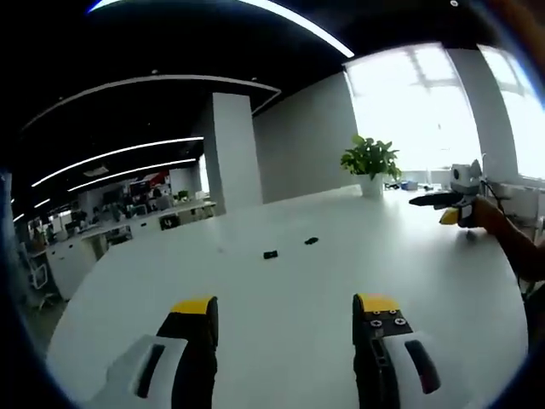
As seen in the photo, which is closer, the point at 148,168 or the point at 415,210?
the point at 415,210

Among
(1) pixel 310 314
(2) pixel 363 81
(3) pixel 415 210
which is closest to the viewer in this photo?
(1) pixel 310 314

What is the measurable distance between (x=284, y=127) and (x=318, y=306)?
341.4cm

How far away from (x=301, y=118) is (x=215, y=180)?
1.81 metres

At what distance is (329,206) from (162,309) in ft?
2.51

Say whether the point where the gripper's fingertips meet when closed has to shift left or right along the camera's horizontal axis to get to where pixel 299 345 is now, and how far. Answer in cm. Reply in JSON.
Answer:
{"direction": "right", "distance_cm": 2.0}

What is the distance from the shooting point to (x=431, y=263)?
0.21 metres

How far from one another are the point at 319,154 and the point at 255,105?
188.8 centimetres

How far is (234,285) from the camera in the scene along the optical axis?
0.27 metres

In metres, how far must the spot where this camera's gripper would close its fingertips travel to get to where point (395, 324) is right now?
0.08

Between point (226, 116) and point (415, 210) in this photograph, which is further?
point (226, 116)

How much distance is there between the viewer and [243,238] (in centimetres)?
52.2

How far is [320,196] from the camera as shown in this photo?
1.22 metres

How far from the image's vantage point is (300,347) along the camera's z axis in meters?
0.14

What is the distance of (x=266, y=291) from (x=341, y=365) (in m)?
0.16

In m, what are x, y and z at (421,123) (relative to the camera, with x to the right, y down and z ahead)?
(1.794, -1.171, 1.553)

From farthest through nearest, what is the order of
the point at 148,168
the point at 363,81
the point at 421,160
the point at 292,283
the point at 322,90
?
the point at 148,168, the point at 322,90, the point at 363,81, the point at 421,160, the point at 292,283

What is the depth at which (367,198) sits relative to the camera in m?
0.90

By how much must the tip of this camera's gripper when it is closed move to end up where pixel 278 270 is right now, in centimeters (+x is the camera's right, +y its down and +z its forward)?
(-0.1, 4.6, 18.2)

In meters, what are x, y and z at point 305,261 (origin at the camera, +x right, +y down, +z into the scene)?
(0.045, 0.086, 0.328)

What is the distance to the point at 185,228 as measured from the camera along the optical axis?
0.78 meters

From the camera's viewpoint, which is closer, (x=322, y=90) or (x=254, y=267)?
(x=254, y=267)

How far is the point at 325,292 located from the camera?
0.23 meters

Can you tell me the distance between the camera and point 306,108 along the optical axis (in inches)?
105.74

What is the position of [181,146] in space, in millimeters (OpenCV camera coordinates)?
(-2989, -2046, 4578)

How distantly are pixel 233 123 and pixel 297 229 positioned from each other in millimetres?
2693

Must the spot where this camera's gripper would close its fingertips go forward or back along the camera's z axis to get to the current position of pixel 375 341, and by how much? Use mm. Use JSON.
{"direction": "back", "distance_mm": 67}
